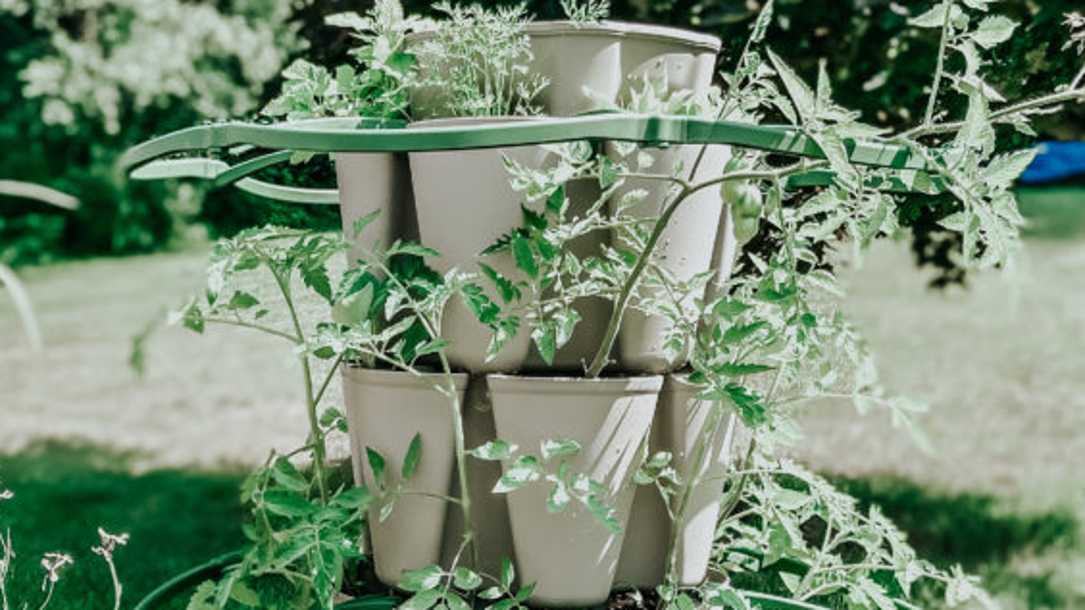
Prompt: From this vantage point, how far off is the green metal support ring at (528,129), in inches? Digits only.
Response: 79.1

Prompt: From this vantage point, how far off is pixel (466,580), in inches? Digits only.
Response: 86.9

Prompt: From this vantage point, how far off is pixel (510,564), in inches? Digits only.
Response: 85.9

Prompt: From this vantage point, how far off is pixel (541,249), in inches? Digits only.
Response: 81.5

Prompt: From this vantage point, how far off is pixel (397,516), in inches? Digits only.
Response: 89.4

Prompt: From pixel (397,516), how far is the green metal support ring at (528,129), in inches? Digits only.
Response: 18.4

